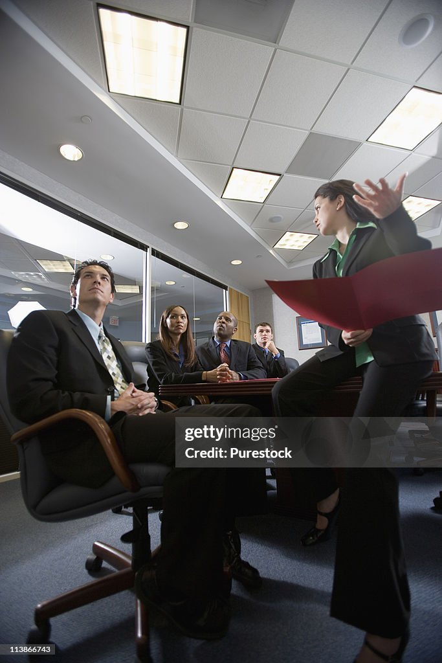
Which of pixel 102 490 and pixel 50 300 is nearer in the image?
pixel 102 490

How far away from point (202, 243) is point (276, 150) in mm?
2220

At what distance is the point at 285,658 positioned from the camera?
818 millimetres

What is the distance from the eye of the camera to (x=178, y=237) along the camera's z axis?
5.03 m

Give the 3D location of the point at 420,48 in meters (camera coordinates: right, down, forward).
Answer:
(1.53, -2.17, 2.28)

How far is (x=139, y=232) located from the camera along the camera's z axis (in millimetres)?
4695

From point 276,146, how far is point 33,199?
2.81 metres

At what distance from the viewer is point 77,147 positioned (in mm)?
3117

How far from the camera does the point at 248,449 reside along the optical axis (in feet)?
3.68

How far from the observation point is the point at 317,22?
83.7 inches

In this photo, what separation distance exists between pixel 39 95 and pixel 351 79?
8.77ft

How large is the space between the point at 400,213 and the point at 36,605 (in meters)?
1.70

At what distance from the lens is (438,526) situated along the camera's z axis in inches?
61.4

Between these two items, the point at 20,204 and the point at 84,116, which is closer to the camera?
the point at 84,116

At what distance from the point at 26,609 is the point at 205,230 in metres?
4.60

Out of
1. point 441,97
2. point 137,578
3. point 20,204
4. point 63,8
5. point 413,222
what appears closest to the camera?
point 413,222

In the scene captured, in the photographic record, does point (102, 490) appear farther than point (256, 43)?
No

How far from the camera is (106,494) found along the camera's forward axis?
0.93 meters

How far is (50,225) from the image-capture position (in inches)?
146

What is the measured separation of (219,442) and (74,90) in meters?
3.10

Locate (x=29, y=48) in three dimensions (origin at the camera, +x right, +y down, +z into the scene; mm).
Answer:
(-1420, -2093, 2203)

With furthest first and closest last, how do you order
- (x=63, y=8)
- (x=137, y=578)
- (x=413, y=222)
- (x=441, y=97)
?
(x=441, y=97) > (x=63, y=8) > (x=137, y=578) > (x=413, y=222)

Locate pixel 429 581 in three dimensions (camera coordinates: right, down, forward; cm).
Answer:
(79, 94, 112)
